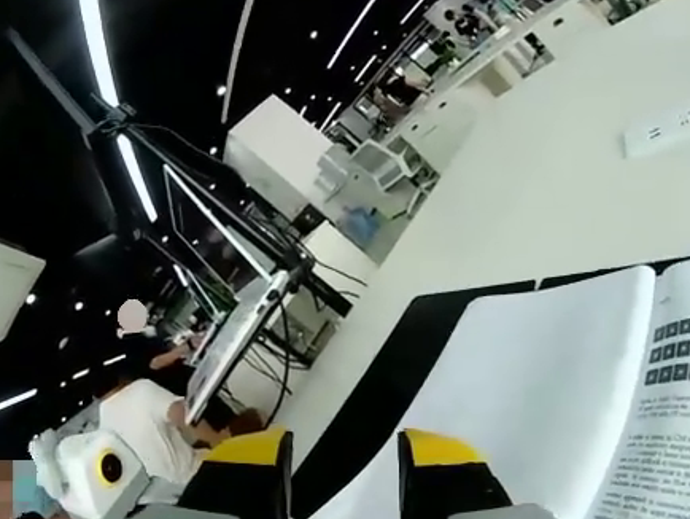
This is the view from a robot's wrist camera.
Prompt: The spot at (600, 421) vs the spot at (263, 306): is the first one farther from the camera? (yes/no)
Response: No.

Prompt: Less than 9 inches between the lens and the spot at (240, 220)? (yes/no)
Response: No.

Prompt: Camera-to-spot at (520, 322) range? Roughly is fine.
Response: About 9 inches from the camera.

